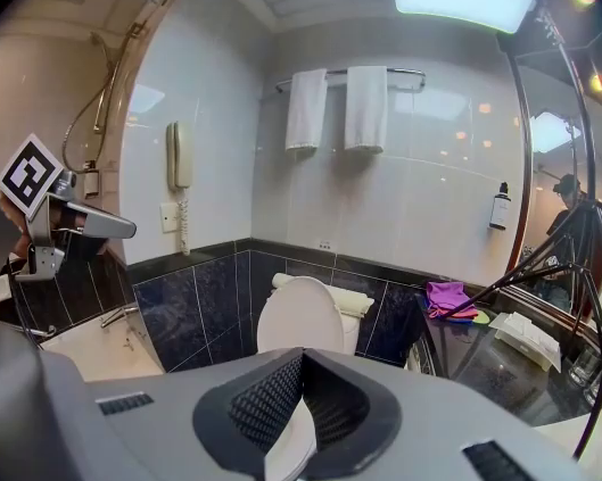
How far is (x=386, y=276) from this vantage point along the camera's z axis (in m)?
0.629

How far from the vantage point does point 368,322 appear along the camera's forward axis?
26.84 inches

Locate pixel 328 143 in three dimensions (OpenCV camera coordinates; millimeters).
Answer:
(108, -395, 658)

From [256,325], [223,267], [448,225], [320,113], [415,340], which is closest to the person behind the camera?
[415,340]

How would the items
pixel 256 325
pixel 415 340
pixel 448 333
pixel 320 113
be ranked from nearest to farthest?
pixel 448 333 < pixel 415 340 < pixel 320 113 < pixel 256 325

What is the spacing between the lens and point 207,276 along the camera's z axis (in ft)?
2.189

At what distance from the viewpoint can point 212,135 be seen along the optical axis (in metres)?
0.580

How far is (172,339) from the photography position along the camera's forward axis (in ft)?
1.677

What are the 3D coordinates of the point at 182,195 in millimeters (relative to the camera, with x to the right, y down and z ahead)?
(-390, -159, 505)

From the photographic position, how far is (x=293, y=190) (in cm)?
75.2

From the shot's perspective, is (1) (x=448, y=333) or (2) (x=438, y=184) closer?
(1) (x=448, y=333)

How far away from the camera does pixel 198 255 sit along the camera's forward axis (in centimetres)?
61.6

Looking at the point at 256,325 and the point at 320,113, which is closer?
the point at 320,113

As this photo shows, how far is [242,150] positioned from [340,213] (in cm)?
52.8

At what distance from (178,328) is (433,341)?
2.821 ft

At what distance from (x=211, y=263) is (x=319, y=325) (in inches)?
19.99

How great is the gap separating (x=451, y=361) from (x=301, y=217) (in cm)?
70.7

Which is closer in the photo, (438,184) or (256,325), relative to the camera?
(438,184)

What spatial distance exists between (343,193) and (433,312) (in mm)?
531

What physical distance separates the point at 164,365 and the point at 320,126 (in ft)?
3.635

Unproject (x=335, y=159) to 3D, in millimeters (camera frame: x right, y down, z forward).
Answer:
(134, -324, 656)

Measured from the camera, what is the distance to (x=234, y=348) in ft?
2.838

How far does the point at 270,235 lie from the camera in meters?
0.837
